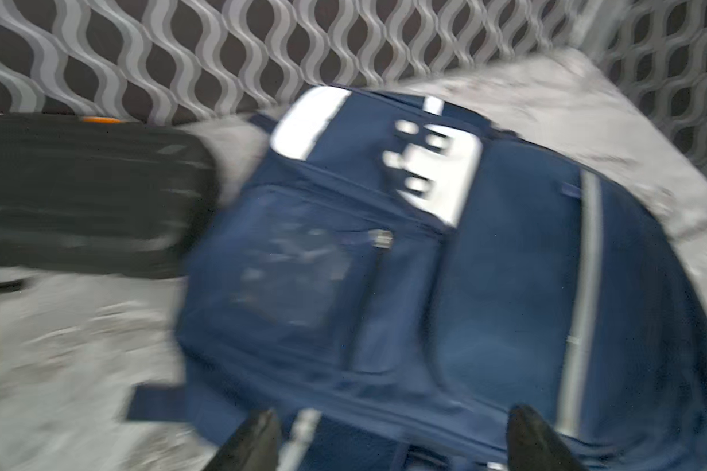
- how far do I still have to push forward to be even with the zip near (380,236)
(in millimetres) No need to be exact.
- Approximately 221 mm.
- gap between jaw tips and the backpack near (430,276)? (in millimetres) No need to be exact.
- Approximately 212 mm.
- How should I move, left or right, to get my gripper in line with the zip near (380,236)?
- Left.
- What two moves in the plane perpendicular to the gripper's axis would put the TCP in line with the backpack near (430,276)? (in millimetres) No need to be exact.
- Right 24 mm and down 89 mm.
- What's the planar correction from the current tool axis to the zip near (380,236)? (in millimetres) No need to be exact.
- Left 16 mm and down 70 mm.
